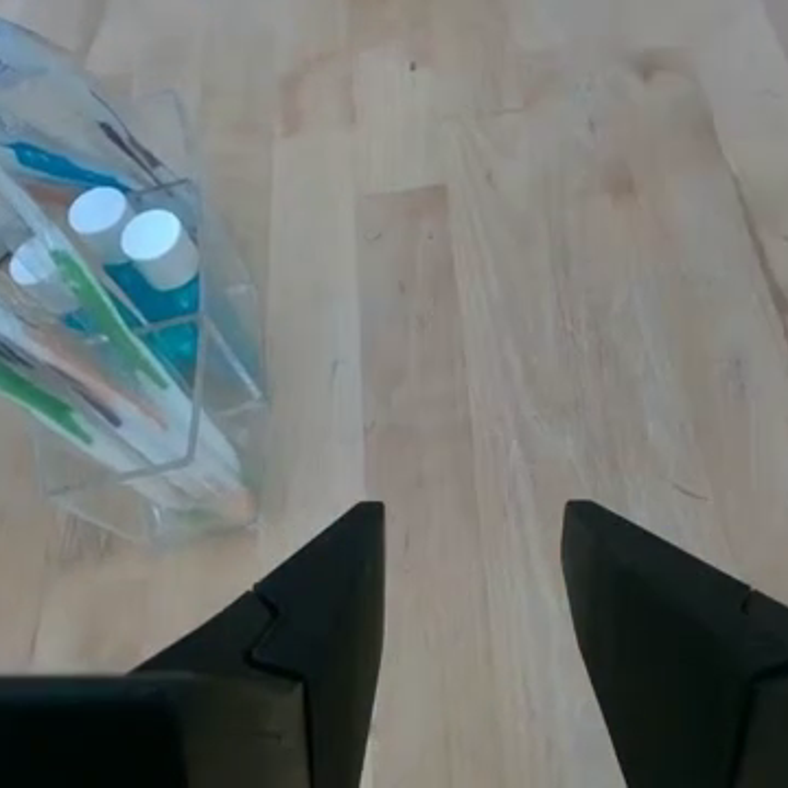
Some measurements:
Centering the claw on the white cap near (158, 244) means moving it 9.9 centimeters left and 2.2 centimeters up.
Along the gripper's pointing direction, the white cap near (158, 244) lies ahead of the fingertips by 16.1 centimeters.
